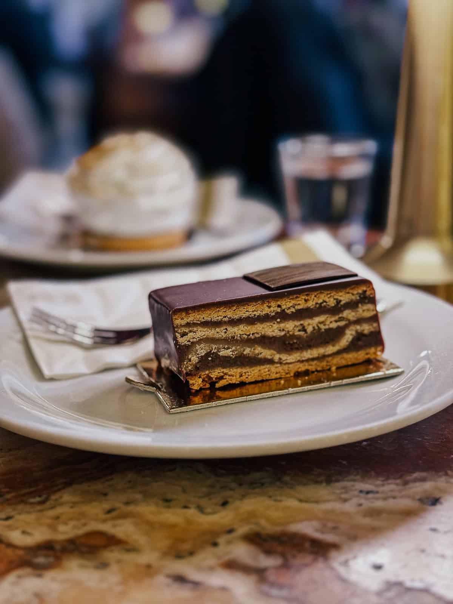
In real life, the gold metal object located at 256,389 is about 0.122 m long.
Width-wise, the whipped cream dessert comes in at 0.085 m.
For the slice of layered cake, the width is 0.049 m.
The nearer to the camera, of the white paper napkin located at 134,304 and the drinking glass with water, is the white paper napkin.
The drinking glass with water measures 0.062 m across.
